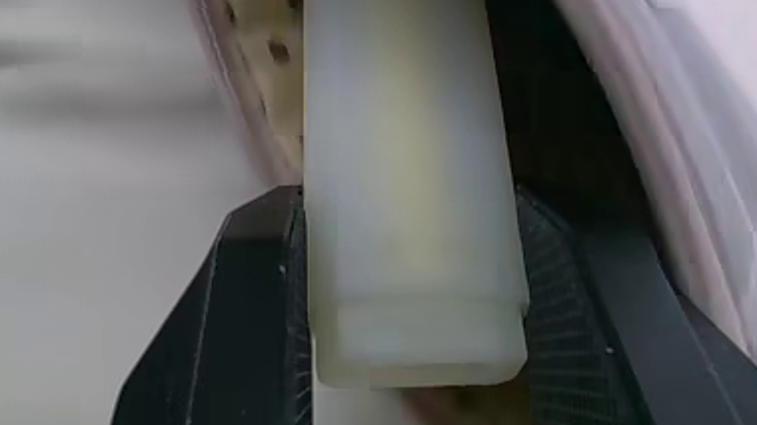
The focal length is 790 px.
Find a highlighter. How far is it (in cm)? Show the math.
Location: (396, 148)
Endpoints: (304, 78), (495, 71)
Size in pixels = √((495 - 304)² + (78 - 71)²) = 191 px
True size ≈ 2.3 cm
Depth = focal length × true size / size in pixels = 790 × 2.3 / 191 = 9.5 cm
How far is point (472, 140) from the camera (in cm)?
9.0
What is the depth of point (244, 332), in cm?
6.7
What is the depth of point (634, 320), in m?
0.066
